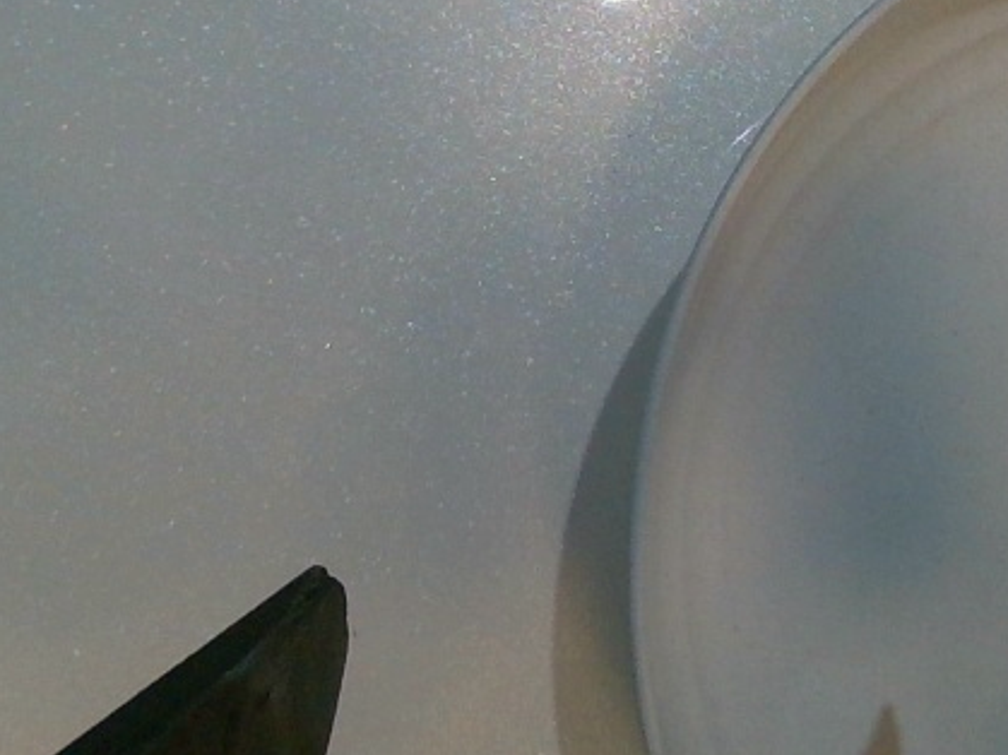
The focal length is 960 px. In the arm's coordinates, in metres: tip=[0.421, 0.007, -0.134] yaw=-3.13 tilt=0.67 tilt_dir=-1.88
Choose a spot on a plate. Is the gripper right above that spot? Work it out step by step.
Plate: at (999, 268)
Where the gripper would land: (647, 584)
Gap right in the image ≈ 0.057 m
Gap up in the image ≈ 0.050 m
Image right, in the arm's axes = (cos(yaw), sin(yaw)) = (cos(-3.13), sin(-3.13)) = (-1.000, -0.012)
Image up, in the arm's axes = (-sin(yaw), cos(yaw)) = (0.012, -1.000)
Move = gap right * image right + gap up * image up = 0.057 * (-1.000, -0.012) + 0.050 * (0.012, -1.000) = (-0.056, -0.051) m
Goal = tip + move = (0.421, 0.007) + (-0.056, -0.051) = (0.365, -0.044) m
Length of the move = sqrt((-0.056)^2 + (-0.051)^2) = 0.076 m
Lined up (within 0.02 m)? 0.076 >= 0.02, so no
